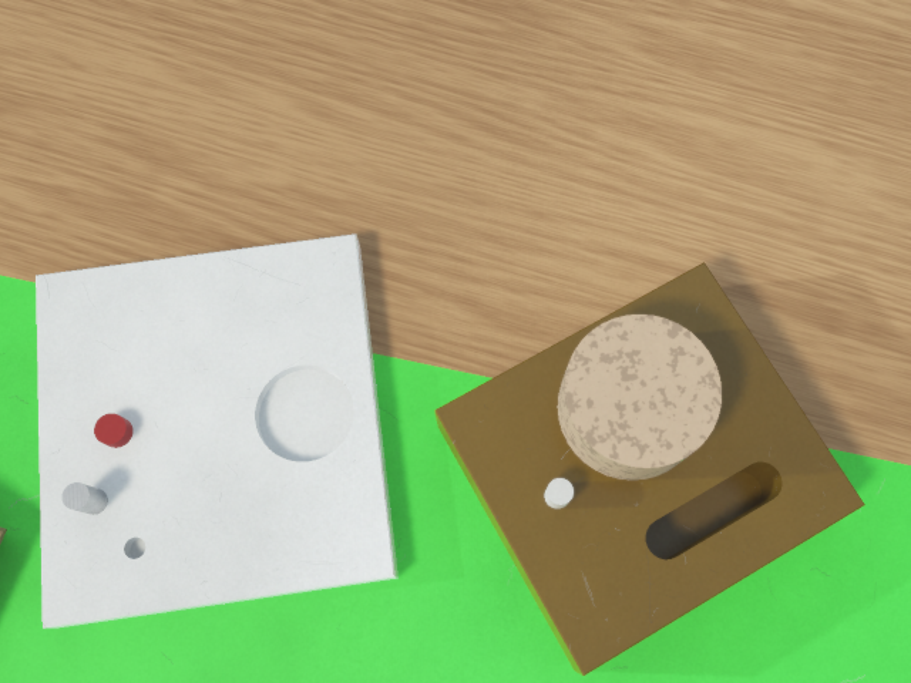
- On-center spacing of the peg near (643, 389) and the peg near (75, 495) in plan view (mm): 157
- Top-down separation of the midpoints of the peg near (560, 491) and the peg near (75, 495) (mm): 134
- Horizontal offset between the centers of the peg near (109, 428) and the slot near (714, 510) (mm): 175
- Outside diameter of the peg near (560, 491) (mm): 7
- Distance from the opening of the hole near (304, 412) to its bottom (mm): 5
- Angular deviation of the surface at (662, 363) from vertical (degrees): 90
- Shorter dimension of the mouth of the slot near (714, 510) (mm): 11
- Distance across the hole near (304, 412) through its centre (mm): 30
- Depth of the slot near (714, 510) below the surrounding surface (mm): 21
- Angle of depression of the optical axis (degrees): 74
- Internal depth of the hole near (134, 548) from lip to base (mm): 5
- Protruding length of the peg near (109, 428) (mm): 6
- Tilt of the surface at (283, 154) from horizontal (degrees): 0
